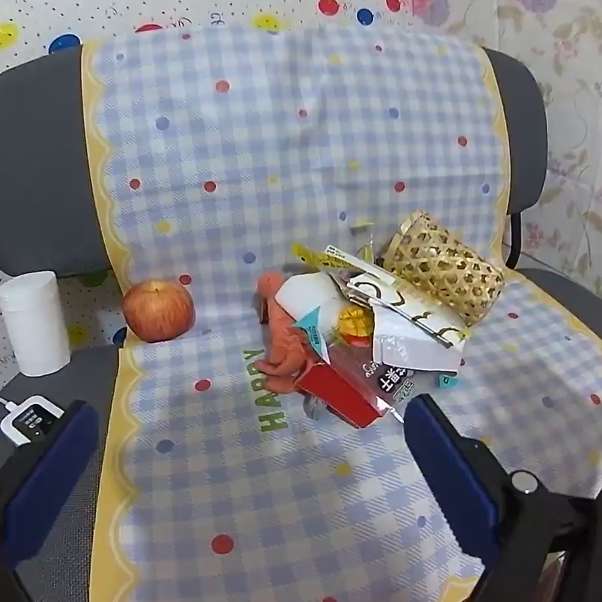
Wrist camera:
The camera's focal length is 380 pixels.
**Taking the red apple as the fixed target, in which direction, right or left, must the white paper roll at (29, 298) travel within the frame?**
right

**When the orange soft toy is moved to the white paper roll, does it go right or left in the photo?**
left

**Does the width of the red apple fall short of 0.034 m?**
no

